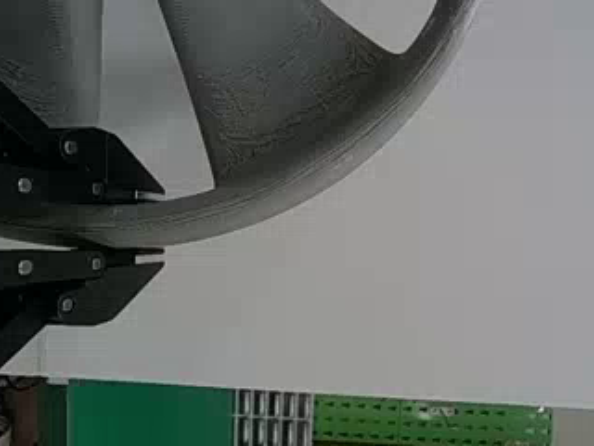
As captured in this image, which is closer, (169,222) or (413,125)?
(169,222)

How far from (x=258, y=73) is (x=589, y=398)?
15.99 inches

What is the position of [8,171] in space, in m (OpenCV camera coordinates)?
(-0.068, -0.012, 0.099)

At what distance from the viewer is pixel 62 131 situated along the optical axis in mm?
120

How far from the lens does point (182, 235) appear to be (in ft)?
0.428

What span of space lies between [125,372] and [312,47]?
13.82 inches

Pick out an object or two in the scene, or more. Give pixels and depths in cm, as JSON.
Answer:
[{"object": "wheel", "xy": [273, 131], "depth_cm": 15.2}]

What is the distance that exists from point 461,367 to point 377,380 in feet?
0.255

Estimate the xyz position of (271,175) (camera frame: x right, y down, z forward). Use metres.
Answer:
(-0.008, -0.015, 0.128)

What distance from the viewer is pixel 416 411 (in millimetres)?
1236

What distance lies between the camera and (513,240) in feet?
1.137

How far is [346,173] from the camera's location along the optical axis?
0.133 m

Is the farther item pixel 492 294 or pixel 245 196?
pixel 492 294

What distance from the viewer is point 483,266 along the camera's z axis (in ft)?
1.149

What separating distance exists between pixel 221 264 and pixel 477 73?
0.286 meters

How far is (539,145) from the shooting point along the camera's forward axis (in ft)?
1.118

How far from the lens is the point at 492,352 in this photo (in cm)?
35.3

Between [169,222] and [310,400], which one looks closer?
[169,222]
